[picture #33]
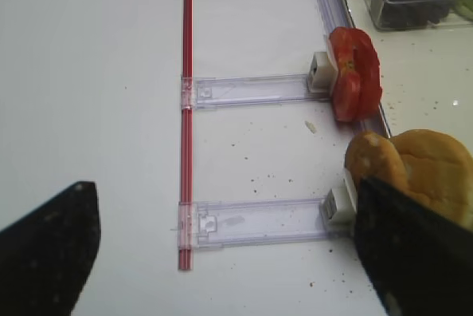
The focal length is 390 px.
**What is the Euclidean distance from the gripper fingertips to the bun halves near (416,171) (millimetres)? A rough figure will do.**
211

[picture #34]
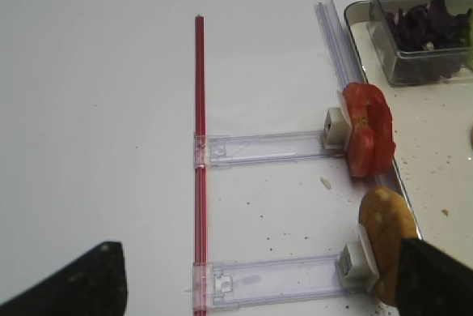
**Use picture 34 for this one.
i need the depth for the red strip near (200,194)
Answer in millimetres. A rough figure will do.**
381

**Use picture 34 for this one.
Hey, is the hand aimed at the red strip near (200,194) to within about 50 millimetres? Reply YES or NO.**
NO.

